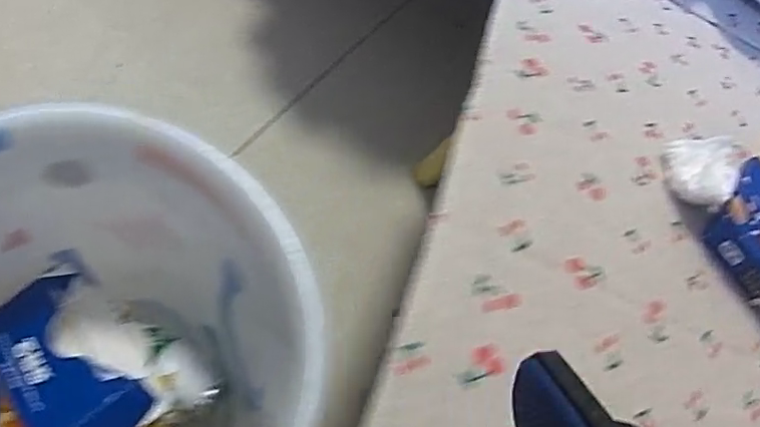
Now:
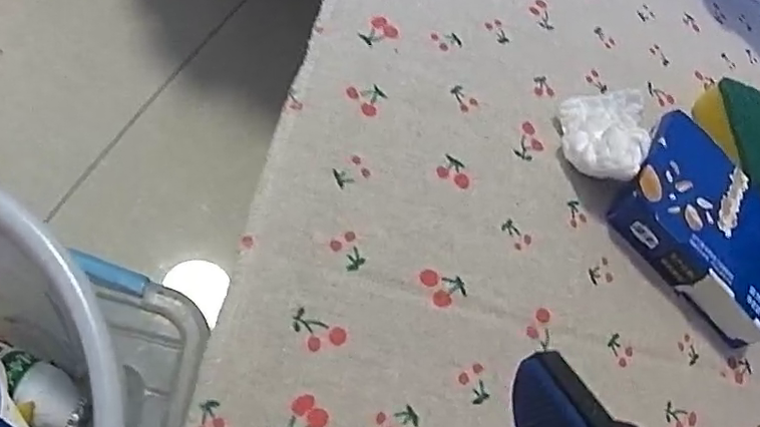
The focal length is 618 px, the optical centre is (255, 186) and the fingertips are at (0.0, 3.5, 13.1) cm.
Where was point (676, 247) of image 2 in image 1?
[756, 263]
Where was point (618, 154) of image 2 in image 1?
[713, 184]
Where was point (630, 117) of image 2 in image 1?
[721, 158]
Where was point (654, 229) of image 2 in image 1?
[739, 247]
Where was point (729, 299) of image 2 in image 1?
out of view
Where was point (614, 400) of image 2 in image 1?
[706, 383]
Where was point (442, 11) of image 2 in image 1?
[576, 61]
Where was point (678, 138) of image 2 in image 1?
[757, 178]
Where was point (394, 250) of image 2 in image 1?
[547, 240]
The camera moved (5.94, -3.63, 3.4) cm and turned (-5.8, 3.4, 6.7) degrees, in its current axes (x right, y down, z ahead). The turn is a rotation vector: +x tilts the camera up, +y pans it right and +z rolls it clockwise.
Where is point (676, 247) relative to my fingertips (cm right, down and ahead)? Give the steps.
Match in image 1: (756, 263)
Lens distortion: large, but it has little effect on this depth
Corrected for the turn = (756, 263) rotated by (5.8, -3.4, -6.7) degrees = (698, 144)
Disparity in y = 144 - 247 = -103 px
Pixels from centre = 144 - 186 = -42 px
Depth = (focal length * move down - pixels from centre * move ahead) / disparity = (618 * (-3.63) - (-42) * 3.4) / (-103) = (-2243.34 - (-142.8)) / (-103) = -2100.54 / (-103) = 20.4 cm
Right of the camera: about 16.8 cm
Down from the camera: about 2.5 cm
From the fingertips = (right, down, depth) - fingertips = (16.8, 2.5, 20.4) - (0.0, 3.5, 13.1) = (16.8, -1.0, 7.3) cm
Between the fingers? no
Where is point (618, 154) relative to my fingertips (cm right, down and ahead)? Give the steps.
Match in image 1: (713, 184)
Lens distortion: too large to triangulate
Depth by eye: about 20.5 cm
Right of the camera: about 13.8 cm
Down from the camera: about -1.2 cm
From the fingertips = (right, down, depth) - fingertips = (13.8, -1.2, 20.5) - (0.0, 3.5, 13.1) = (13.8, -4.7, 7.4) cm
Between the fingers? no
